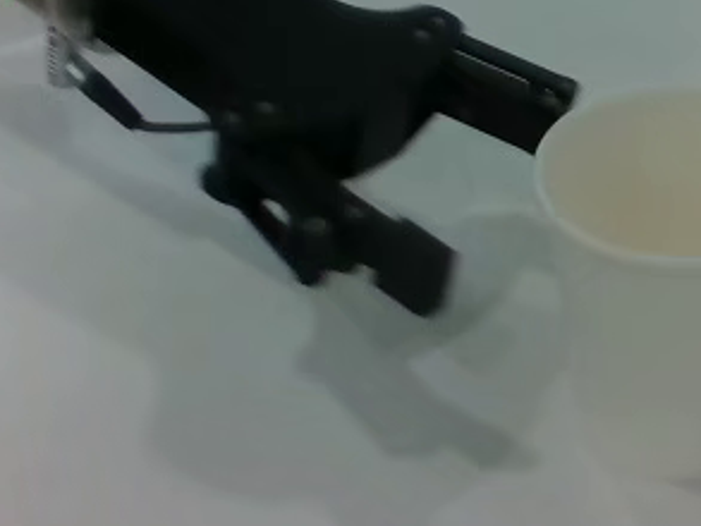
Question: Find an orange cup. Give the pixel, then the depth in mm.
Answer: I can't find the orange cup in this picture.

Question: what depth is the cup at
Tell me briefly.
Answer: The depth of the cup is 322 mm.

